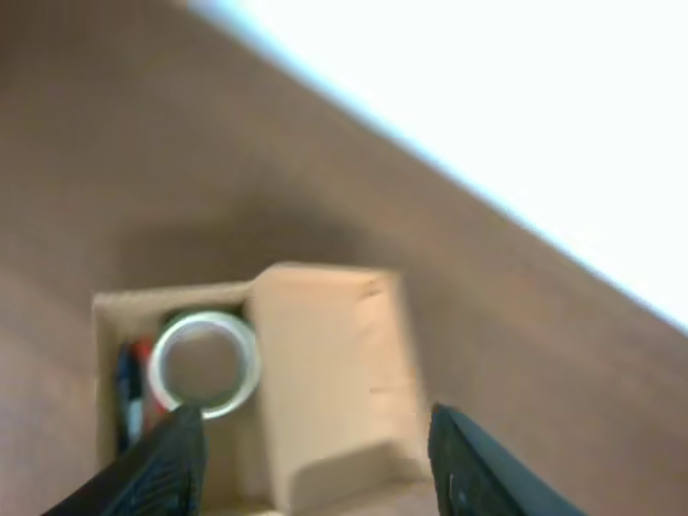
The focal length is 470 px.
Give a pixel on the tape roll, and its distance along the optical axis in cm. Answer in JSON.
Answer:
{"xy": [204, 364], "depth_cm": 46.8}

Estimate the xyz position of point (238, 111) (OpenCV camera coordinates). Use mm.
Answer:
(-134, -187, 583)

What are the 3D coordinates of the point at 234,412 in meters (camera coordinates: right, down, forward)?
(-0.110, 0.154, 0.460)

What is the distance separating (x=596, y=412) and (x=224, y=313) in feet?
1.51

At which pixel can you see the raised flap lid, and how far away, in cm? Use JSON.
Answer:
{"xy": [324, 359], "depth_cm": 43.5}

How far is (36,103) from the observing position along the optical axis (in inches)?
20.17

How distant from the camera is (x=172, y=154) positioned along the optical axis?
53.8cm

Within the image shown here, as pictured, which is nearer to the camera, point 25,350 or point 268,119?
point 25,350

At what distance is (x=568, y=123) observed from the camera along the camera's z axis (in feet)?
1.68

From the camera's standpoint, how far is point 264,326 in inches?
16.01

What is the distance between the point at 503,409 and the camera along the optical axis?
54.3 cm

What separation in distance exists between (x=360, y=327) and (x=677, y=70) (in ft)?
1.21

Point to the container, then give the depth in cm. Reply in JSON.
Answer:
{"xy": [106, 376], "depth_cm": 42.3}

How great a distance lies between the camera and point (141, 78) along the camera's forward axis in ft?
1.84

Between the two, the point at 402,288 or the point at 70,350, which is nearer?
the point at 70,350

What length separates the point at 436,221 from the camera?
0.61m

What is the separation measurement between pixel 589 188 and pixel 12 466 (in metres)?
0.67

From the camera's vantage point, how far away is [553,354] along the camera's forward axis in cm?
58.7

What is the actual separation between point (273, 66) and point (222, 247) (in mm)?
271
